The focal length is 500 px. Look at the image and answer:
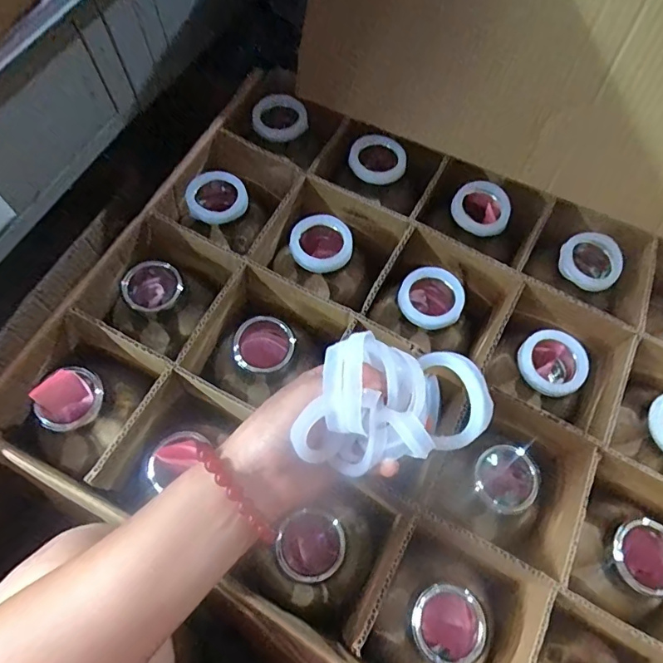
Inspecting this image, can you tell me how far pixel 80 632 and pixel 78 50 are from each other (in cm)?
49.0

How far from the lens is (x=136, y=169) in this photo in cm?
60.1

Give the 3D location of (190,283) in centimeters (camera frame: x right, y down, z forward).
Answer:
(-12.4, -4.2, 44.0)

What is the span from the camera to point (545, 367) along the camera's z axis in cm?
45.4

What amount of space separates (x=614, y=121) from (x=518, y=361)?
0.757ft

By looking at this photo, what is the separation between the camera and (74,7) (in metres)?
0.460

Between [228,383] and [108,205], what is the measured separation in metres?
0.293

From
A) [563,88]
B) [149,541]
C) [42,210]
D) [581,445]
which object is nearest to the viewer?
[149,541]

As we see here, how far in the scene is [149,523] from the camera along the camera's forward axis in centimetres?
27.7

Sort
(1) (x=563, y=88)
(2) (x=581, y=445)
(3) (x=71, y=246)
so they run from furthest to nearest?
1. (3) (x=71, y=246)
2. (1) (x=563, y=88)
3. (2) (x=581, y=445)

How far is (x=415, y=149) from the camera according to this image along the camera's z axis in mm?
509

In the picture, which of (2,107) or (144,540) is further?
(2,107)

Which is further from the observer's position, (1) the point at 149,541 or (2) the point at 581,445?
(2) the point at 581,445

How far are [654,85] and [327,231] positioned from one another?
302 millimetres

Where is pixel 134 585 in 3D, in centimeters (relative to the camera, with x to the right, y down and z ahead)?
(-10.4, 13.4, 26.4)

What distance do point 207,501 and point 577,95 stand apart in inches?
17.75

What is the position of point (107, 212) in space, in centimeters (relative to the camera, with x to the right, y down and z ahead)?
(-26.2, -14.0, 58.4)

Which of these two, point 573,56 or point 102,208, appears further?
point 102,208

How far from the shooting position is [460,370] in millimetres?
292

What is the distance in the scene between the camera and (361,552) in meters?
0.408

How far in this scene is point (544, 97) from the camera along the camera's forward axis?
45.4 centimetres

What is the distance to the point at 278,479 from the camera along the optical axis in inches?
11.37

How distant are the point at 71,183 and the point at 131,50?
0.503 ft
